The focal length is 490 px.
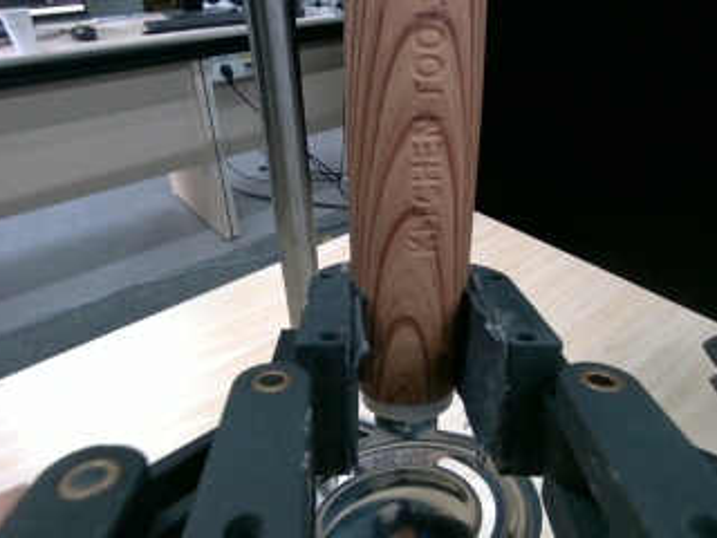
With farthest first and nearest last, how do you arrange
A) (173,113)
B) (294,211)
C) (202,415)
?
(173,113)
(202,415)
(294,211)

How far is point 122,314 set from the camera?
1.53 m

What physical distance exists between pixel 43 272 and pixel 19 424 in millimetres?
1537

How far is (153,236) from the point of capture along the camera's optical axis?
76.91 inches

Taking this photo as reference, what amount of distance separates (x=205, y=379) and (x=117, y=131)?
123.4cm

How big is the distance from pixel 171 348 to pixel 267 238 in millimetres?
1426

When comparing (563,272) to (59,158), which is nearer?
(563,272)

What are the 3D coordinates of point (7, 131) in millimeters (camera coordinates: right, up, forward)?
(-921, 363, 1287)

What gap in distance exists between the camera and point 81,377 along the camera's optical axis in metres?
0.49

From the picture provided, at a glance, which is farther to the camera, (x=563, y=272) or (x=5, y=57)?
(x=5, y=57)

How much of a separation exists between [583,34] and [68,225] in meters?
2.01

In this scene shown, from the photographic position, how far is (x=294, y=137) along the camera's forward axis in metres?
0.19

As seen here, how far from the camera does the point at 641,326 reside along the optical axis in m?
0.51

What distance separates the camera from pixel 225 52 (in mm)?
1350

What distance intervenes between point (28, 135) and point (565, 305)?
1424 millimetres

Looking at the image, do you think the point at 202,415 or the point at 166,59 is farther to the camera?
the point at 166,59

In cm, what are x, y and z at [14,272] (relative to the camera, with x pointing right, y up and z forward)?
(-122.5, -1.2, 174.5)

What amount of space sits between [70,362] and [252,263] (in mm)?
1279

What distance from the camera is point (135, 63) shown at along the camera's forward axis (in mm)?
1208

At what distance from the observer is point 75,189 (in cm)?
145.1

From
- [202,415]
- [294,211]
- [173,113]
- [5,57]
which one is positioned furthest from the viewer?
[173,113]

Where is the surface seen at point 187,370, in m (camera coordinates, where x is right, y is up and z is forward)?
(-0.174, -0.104, 0.498)

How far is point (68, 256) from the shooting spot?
1830mm
